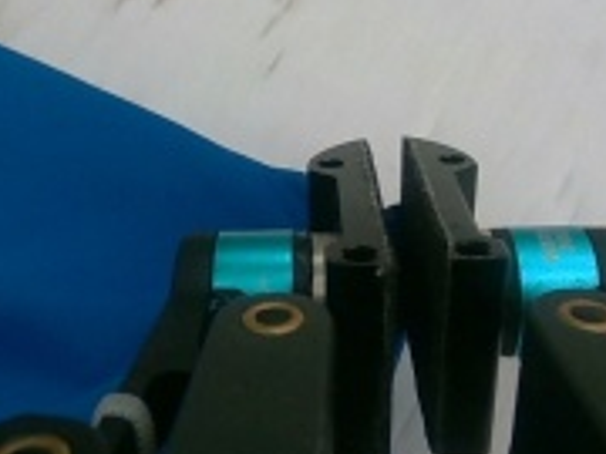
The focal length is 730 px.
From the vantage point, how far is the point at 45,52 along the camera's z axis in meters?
0.186

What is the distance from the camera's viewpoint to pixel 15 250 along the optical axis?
0.167 m

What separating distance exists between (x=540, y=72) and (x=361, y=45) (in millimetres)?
41

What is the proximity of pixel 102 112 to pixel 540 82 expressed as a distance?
10.0 cm

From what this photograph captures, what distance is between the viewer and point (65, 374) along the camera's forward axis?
143 mm

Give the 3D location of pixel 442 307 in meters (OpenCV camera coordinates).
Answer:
(0.016, 0.009, 0.086)

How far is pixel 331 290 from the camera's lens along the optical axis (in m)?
0.086

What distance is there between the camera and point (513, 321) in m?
0.087

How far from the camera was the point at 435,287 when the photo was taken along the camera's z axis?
0.088 m

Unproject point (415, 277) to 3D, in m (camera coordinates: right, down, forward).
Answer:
(0.015, 0.007, 0.097)

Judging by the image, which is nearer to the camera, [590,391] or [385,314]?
[590,391]

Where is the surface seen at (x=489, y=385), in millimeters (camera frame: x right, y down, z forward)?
(23, 19, 89)

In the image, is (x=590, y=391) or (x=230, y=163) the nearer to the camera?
(x=590, y=391)

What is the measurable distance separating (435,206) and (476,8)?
93 mm

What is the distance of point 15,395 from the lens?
5.60 inches

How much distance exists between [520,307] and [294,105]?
3.53 inches

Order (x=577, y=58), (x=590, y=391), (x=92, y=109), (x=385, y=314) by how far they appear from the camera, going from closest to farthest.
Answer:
(x=590, y=391) < (x=385, y=314) < (x=577, y=58) < (x=92, y=109)

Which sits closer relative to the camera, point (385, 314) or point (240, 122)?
point (385, 314)

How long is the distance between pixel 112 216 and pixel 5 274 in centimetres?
2.7

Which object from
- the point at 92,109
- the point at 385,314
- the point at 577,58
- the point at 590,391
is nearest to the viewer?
the point at 590,391

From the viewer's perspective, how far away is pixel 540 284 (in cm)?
8.5

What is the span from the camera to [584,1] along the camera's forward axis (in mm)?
163

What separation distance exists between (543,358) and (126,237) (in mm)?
113
